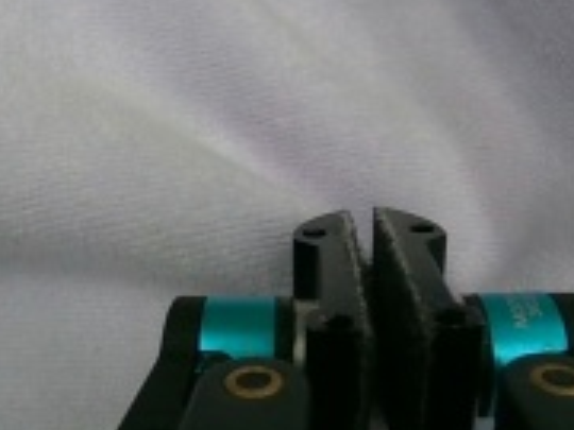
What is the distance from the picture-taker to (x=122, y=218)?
0.399 feet

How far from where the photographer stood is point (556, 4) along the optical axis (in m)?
0.136

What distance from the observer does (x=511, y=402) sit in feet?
0.221

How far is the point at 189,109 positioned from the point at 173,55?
0.048ft

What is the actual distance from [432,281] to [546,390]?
0.021 metres

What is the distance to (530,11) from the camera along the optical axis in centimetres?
13.9

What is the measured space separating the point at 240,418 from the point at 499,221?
3.34 inches

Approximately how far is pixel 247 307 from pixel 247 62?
74mm

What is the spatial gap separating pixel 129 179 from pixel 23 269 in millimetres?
27

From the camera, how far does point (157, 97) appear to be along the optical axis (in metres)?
0.147

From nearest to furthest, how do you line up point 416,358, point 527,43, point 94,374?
point 416,358 → point 94,374 → point 527,43

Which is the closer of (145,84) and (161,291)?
(161,291)

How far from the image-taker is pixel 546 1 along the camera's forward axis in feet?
0.451

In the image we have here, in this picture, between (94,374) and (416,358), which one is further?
(94,374)

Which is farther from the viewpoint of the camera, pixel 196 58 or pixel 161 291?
pixel 196 58

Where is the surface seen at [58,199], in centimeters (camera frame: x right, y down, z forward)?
(-4.0, -0.3, 12.3)

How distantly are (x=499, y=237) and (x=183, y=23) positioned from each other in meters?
0.080

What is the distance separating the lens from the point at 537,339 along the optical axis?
8.0 centimetres

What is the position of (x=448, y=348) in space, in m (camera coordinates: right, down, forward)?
(0.018, 0.015, 0.077)

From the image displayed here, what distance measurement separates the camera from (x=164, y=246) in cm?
12.2

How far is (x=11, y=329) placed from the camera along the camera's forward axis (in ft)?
0.409

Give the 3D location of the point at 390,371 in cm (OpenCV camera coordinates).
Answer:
(1.4, 2.0, 9.0)

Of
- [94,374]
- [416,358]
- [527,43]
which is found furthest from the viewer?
[527,43]
